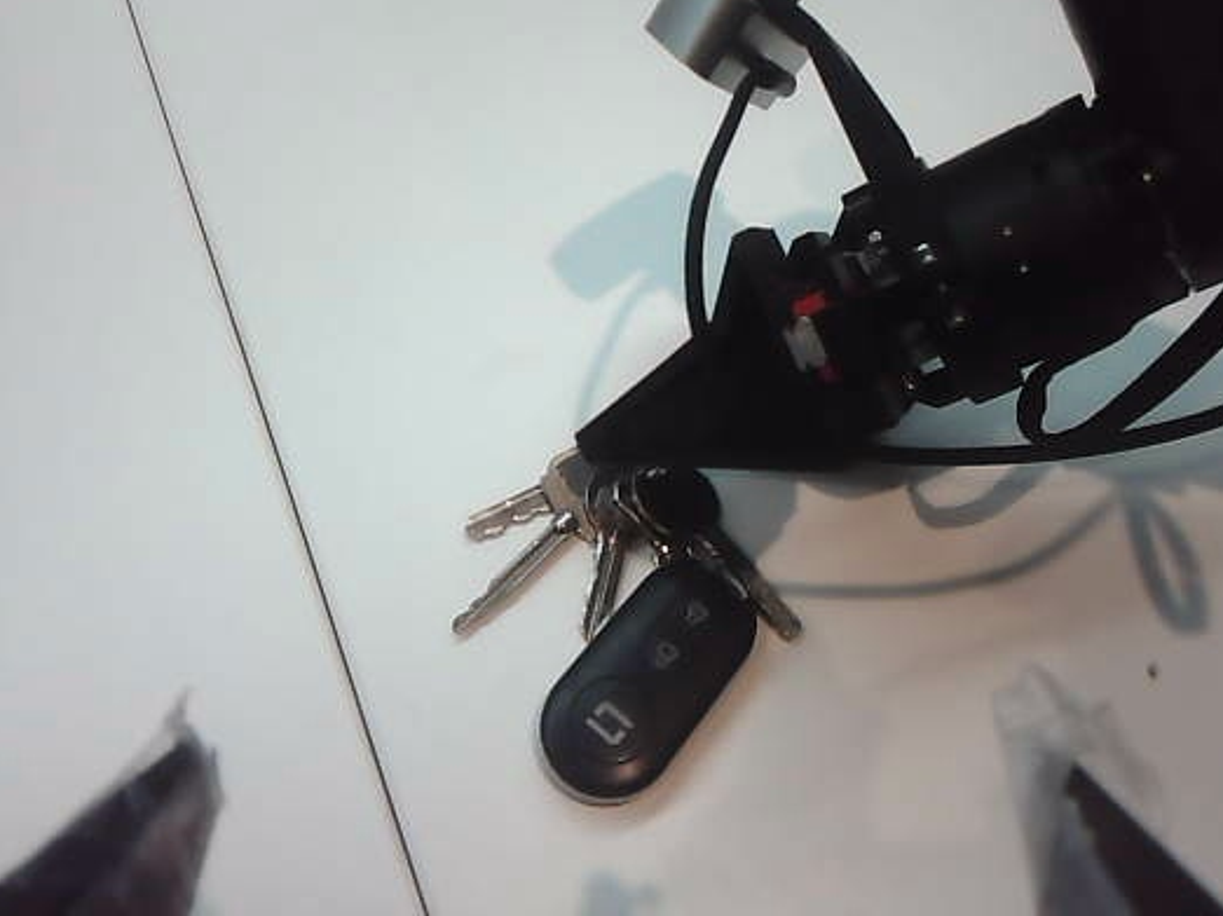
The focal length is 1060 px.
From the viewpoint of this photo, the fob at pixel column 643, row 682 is 273 mm away.
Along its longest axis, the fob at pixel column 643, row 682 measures 67 mm.
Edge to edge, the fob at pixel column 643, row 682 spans 35 mm.
